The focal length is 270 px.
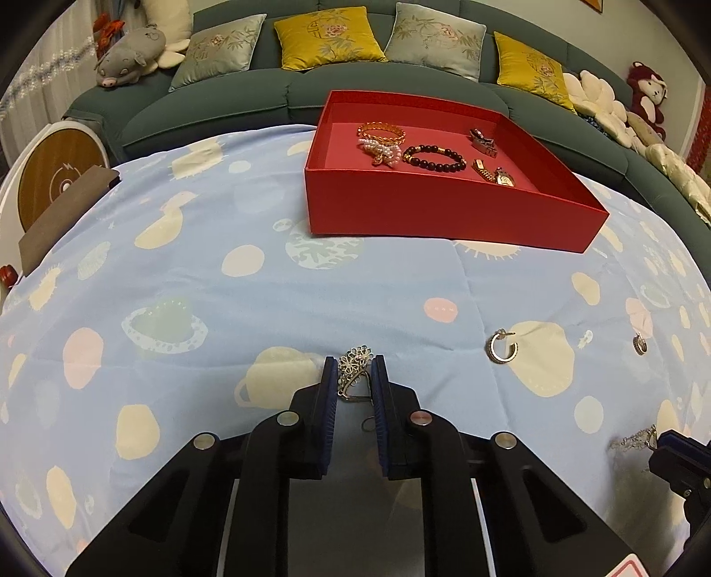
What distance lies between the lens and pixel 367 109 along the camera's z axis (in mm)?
293

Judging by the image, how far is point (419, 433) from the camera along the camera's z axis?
7.1 cm

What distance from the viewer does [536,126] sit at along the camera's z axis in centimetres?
63.1

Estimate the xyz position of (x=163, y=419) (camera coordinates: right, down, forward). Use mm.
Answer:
(-97, 60, 102)

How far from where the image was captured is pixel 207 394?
11.4 cm

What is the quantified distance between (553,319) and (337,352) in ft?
0.450

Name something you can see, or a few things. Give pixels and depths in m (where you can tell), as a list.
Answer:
- small ring [640, 344]
- red tray [445, 222]: 0.168 m
- silver flower earring [353, 362]: 0.128 m
- green sofa [213, 116]: 0.634 m
- silver hoop earring [502, 349]

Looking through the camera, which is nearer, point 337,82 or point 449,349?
point 449,349

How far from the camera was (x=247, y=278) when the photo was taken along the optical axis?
15.7 cm

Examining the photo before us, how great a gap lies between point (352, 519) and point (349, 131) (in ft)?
1.164

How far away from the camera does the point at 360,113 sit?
0.974ft

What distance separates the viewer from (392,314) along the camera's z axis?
0.145 meters

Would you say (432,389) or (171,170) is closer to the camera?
(432,389)

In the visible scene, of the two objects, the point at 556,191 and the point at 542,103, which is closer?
the point at 556,191

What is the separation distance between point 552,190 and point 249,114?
31.98 inches

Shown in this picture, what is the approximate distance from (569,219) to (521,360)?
4.65 inches

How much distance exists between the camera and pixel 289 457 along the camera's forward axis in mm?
67

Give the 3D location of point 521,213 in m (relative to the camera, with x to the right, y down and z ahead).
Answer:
(0.111, -0.057, 0.157)
